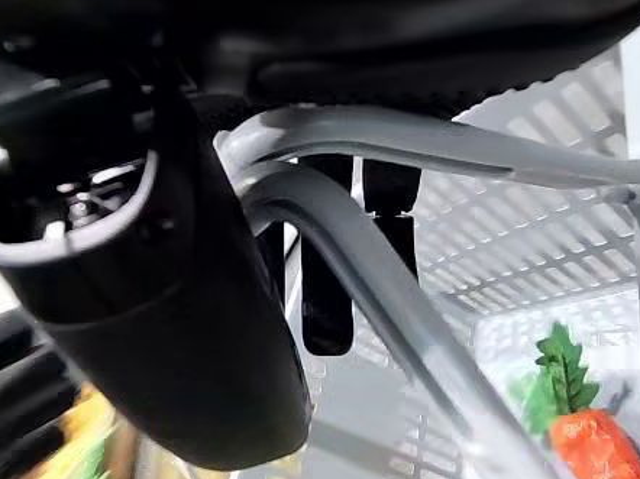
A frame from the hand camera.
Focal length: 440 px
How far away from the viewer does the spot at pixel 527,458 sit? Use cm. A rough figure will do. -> ~8 cm
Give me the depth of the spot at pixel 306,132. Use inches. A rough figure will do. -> ~3 in
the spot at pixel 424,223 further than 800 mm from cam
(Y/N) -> N
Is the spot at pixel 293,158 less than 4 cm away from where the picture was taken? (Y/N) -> N
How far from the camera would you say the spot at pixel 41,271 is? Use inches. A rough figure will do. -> ~2 in
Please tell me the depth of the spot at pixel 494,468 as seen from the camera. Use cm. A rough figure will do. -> ~8 cm
